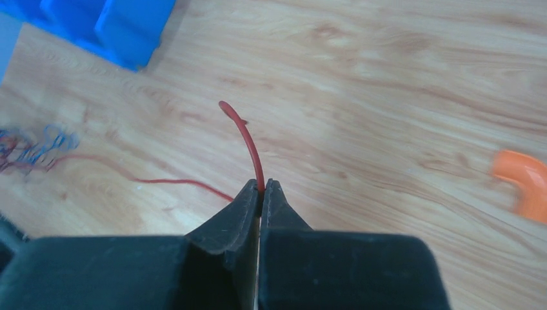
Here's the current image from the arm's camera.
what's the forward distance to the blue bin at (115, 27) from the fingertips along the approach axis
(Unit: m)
Something like 0.344 meters.

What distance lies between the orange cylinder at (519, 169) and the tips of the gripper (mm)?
319 millimeters away.

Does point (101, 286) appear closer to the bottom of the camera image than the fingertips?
Yes.

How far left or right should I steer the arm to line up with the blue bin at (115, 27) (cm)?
Estimate: 23.9 centimeters left.

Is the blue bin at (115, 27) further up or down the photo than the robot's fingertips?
The blue bin at (115, 27) is further up in the photo.

